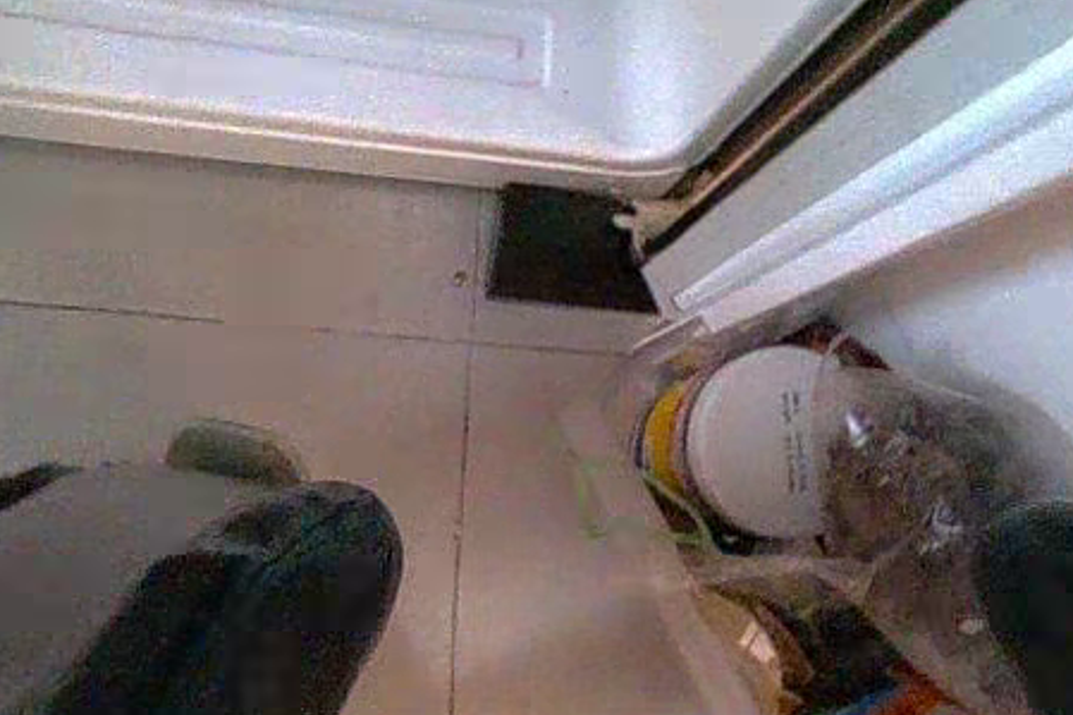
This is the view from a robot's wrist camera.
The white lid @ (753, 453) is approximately 5 cm in width.
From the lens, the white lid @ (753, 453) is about 40 cm away.
